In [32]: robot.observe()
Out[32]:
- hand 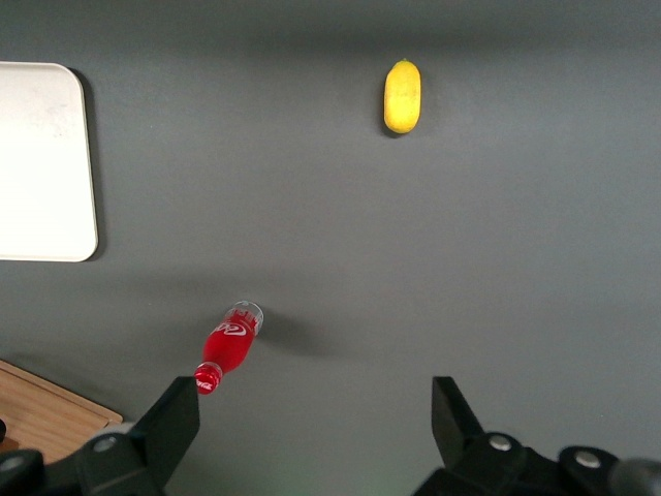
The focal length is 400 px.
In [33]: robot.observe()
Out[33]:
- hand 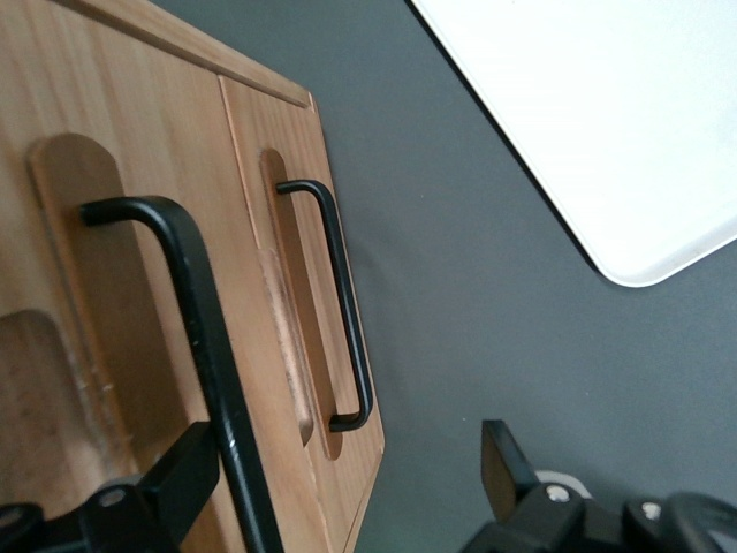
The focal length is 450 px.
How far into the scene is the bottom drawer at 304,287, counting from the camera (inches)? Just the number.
11.4
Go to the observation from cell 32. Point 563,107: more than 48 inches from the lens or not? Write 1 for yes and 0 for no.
0
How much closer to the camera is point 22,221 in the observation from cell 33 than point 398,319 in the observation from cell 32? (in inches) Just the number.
19.0
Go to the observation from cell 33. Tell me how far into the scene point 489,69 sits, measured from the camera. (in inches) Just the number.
13.8
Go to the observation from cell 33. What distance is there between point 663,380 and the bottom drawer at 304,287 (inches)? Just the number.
12.7
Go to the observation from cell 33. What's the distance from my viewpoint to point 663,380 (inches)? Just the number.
15.0
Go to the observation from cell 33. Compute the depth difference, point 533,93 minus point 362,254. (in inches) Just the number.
-2.5
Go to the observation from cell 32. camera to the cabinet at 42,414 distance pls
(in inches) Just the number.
22.5
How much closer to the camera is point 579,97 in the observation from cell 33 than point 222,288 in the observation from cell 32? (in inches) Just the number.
9.7
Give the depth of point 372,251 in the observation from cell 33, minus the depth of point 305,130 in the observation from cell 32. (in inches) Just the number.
-5.3
